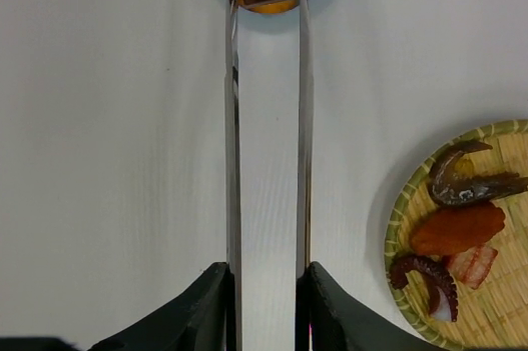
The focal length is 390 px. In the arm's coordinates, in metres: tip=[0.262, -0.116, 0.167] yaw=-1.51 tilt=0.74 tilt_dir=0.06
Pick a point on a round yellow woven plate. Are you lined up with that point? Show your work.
Round yellow woven plate: pixel (524, 306)
Spot straight below the gripper: (268, 220)
Offset right in the image: about 0.194 m
Offset up in the image: about -0.066 m
Image right, in the arm's axes = (cos(yaw), sin(yaw)) = (cos(-1.51), sin(-1.51)) = (0.061, -0.998)
Image up, in the arm's axes = (-sin(yaw), cos(yaw)) = (0.998, 0.061)
Move = offset right * image right + offset up * image up = 0.194 * (0.061, -0.998) + (-0.066) * (0.998, 0.061) = (-0.054, -0.198) m
Target = tip + move = (0.262, -0.116) + (-0.054, -0.198) = (0.208, -0.314) m
Length of the move = sqrt((-0.054)^2 + (-0.198)^2) = 0.205 m
Lined up (within 0.02 m)? 0.205 >= 0.02, so no
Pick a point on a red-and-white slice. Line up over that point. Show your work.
Red-and-white slice: pixel (469, 266)
Spot straight below the gripper: (268, 220)
Offset right in the image: about 0.145 m
Offset up in the image: about -0.033 m
Image right, in the arm's axes = (cos(yaw), sin(yaw)) = (cos(-1.51), sin(-1.51)) = (0.061, -0.998)
Image up, in the arm's axes = (-sin(yaw), cos(yaw)) = (0.998, 0.061)
Move = offset right * image right + offset up * image up = 0.145 * (0.061, -0.998) + (-0.033) * (0.998, 0.061) = (-0.024, -0.147) m
Target = tip + move = (0.262, -0.116) + (-0.024, -0.147) = (0.238, -0.263) m
Length of the move = sqrt((-0.024)^2 + (-0.147)^2) = 0.149 m
Lined up to begin with (within 0.02 m)? 0.149 >= 0.02, so no
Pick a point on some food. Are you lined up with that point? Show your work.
Food: pixel (453, 230)
Spot straight below the gripper: (268, 220)
Offset right in the image: about 0.127 m
Offset up in the image: about -0.004 m
Image right, in the arm's axes = (cos(yaw), sin(yaw)) = (cos(-1.51), sin(-1.51)) = (0.061, -0.998)
Image up, in the arm's axes = (-sin(yaw), cos(yaw)) = (0.998, 0.061)
Move = offset right * image right + offset up * image up = 0.127 * (0.061, -0.998) + (-0.004) * (0.998, 0.061) = (0.004, -0.127) m
Target = tip + move = (0.262, -0.116) + (0.004, -0.127) = (0.266, -0.243) m
Length of the move = sqrt(0.004^2 + (-0.127)^2) = 0.127 m
Lined up (within 0.02 m)? 0.127 >= 0.02, so no
